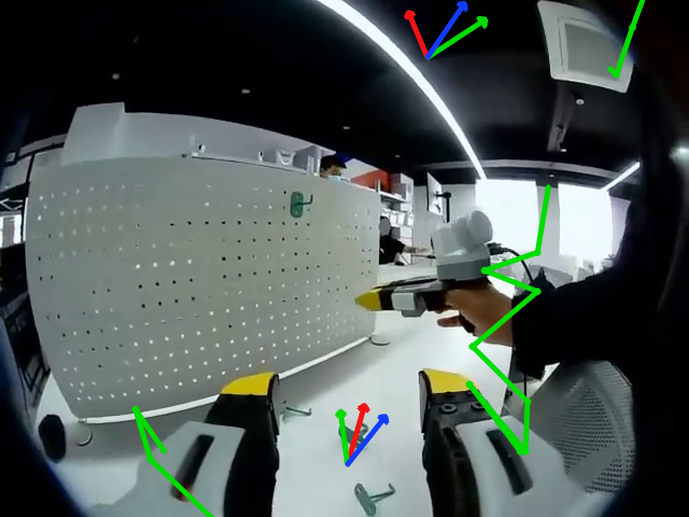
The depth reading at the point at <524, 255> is 406.1 cm.
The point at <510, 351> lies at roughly 44.0 cm from the camera.
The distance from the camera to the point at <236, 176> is 28.4 cm.
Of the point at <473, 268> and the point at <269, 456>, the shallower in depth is the point at <269, 456>.
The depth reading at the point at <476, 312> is 21.8 cm.
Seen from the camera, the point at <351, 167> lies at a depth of 421.3 cm.
